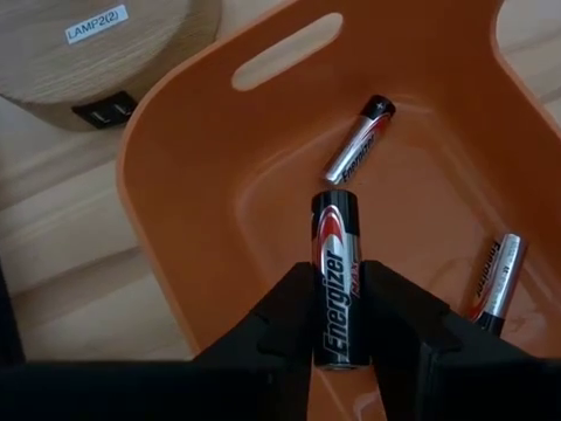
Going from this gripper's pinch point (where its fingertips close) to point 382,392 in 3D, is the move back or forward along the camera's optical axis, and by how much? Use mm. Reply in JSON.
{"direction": "back", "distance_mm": 24}

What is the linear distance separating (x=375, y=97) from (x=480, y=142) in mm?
52

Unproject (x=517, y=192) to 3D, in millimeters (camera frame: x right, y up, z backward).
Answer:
(104, 8, -161)

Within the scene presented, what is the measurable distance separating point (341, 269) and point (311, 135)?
106 mm

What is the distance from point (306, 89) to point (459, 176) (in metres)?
0.08

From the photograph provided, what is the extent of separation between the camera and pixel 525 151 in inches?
5.71

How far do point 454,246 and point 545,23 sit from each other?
127 millimetres

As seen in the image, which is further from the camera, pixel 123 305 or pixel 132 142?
pixel 123 305

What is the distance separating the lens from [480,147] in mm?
168

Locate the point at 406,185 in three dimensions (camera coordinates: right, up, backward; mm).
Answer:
(61, 12, -181)

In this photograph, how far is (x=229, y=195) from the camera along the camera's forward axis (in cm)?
18.3

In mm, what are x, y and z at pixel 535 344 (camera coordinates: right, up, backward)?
(112, -59, -160)

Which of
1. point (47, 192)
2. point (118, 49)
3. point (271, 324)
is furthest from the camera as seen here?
point (47, 192)

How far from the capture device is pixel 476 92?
6.08 inches

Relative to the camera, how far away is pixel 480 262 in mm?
169

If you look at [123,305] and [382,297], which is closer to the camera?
[382,297]

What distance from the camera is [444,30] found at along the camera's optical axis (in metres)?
0.15

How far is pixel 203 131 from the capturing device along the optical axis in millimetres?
148

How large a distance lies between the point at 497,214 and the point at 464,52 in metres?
0.07

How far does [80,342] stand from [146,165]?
122 mm

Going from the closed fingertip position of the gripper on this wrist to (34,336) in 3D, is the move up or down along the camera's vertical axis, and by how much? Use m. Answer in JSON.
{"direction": "down", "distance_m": 0.045}

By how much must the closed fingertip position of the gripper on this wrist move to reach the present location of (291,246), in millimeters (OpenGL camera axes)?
(-9, 3, -75)

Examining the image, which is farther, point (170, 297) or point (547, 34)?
point (547, 34)

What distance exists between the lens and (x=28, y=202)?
0.708 feet

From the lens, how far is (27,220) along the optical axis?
21.4 centimetres

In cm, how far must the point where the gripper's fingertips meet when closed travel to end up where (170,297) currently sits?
4.7

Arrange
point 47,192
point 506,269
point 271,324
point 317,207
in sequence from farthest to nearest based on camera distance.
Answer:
point 47,192 > point 506,269 > point 317,207 > point 271,324
